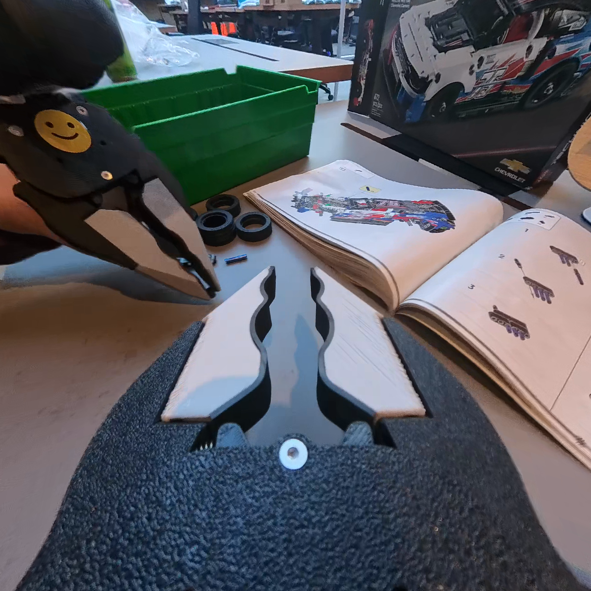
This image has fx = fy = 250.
Any idea how far the point at (502, 45) is from the point at (508, 552) (inches)?
Answer: 20.9 inches
Any idea how far the point at (78, 124) is from the point at (392, 352) (inches)?
Answer: 9.1 inches
Any idea how far the point at (144, 167) is from the point at (560, 85) (inches)?
Answer: 18.4 inches
Is it the case that the point at (144, 167) lies farther from the camera than the point at (502, 45)? Reply YES or NO.
Answer: NO
what is distance of the point at (233, 275) to the camera
[inches]
Answer: 10.1 inches
Which is closest to the camera between the point at (392, 352) and the point at (560, 85)?
Answer: the point at (392, 352)
The point at (508, 552) and the point at (78, 124): which is further from the camera?
Answer: the point at (78, 124)
